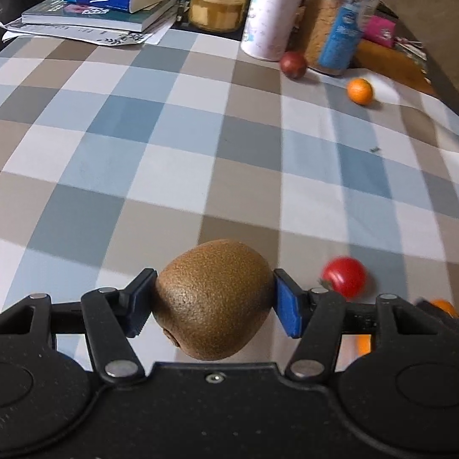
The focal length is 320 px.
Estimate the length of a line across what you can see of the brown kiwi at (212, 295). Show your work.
Physical size ≈ 4.8 cm
Opposite edges: (175, 258), (253, 336)
Size in the image = √((253 - 175)² + (336 - 258)²) = 110 px
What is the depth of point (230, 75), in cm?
36.9
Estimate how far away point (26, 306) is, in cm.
8.2
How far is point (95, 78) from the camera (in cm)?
33.0
